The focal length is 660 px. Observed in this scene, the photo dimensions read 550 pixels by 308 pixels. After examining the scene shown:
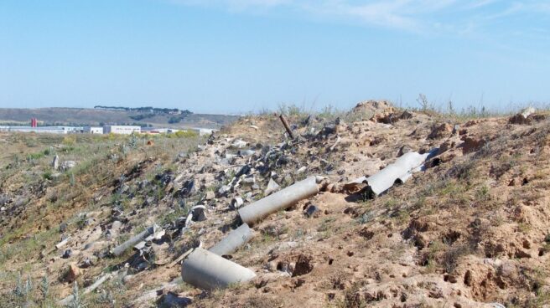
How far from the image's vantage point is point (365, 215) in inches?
287

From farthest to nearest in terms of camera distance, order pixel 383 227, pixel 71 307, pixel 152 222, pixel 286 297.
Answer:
pixel 152 222 > pixel 71 307 > pixel 383 227 > pixel 286 297

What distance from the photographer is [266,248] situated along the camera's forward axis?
25.4 feet

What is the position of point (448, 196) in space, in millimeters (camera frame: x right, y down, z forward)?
(1790, 438, 6777)

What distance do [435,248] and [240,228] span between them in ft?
10.7

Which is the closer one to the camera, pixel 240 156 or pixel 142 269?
pixel 142 269

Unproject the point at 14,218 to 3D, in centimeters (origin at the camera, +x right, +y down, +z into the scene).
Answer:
(-611, 152, 1538)

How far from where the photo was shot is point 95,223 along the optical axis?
12.3m

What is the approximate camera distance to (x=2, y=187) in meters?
17.9

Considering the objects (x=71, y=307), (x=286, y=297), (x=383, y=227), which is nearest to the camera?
(x=286, y=297)

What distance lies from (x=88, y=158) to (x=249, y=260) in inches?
465

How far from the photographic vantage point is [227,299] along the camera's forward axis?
6.02 m

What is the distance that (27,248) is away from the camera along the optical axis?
1230 cm

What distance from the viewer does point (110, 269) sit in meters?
9.61

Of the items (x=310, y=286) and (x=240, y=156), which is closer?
(x=310, y=286)

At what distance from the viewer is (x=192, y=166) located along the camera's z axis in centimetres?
1291

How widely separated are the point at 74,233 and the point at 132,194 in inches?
57.8

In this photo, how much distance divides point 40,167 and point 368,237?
46.2ft

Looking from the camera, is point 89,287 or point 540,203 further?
point 89,287

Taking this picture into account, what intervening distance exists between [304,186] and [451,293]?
13.4 ft

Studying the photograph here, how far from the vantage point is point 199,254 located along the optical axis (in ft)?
22.8

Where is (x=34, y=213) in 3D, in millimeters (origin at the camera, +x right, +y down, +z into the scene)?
(-5499, 1372, 15008)

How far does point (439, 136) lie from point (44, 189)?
10450mm
